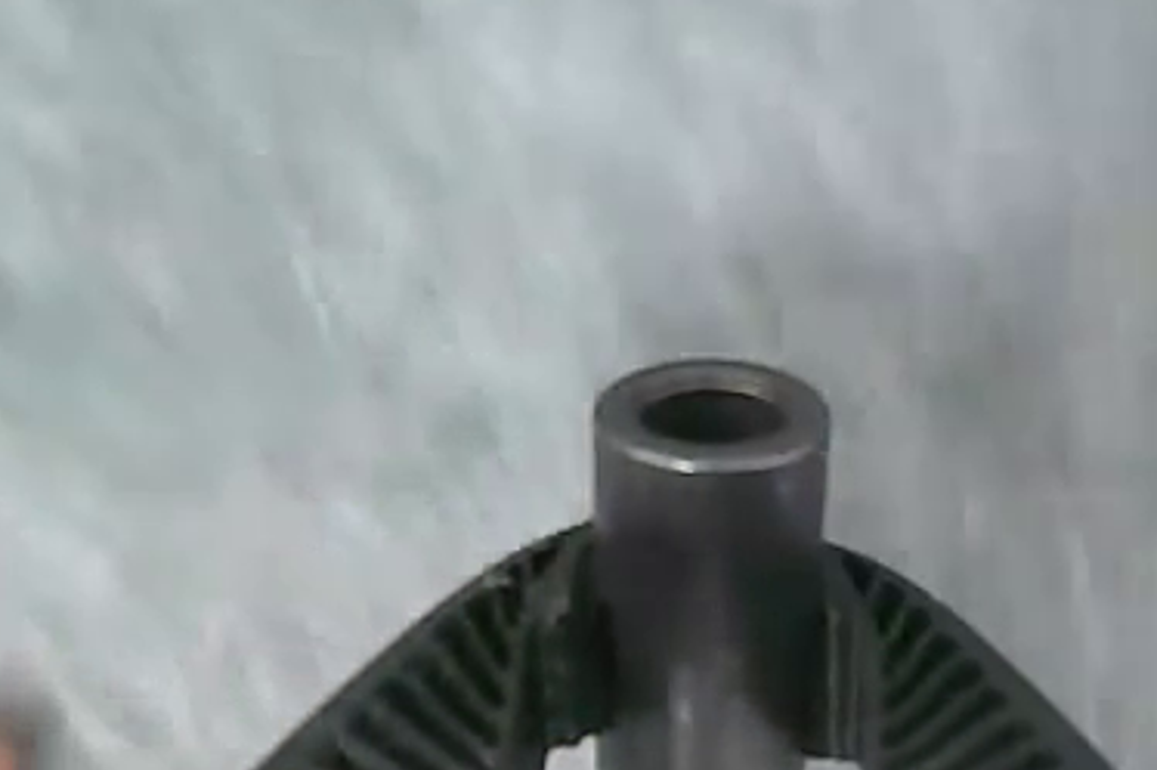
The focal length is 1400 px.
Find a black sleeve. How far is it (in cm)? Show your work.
Position in the image: (703, 490)
Opposite edges: (599, 598), (828, 591)
Apparent size = √((828 - 599)² + (598 - 591)²) = 229 px
Real size ≈ 1.9 cm
Distance from the camera = focal length × real size / apparent size = 1400 × 1.9 / 229 = 11.6 cm
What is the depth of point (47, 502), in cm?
17.0
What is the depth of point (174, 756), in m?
0.175
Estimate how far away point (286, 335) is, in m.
0.173
